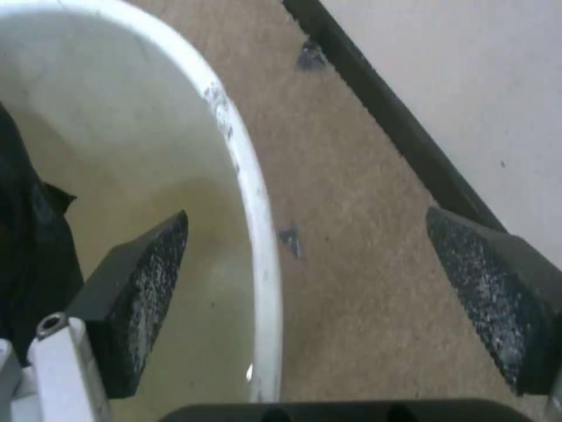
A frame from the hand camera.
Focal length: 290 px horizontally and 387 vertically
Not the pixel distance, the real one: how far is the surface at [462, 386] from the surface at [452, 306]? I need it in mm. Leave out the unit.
69

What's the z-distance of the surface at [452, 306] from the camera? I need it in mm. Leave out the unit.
349

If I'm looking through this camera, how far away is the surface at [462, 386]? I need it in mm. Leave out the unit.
328

